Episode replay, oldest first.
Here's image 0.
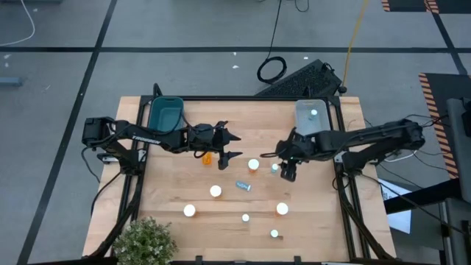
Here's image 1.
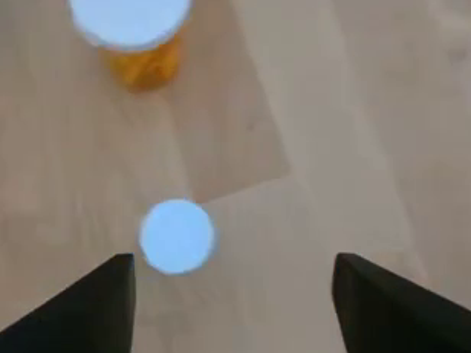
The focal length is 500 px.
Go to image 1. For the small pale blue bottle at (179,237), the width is 26 millimeters.
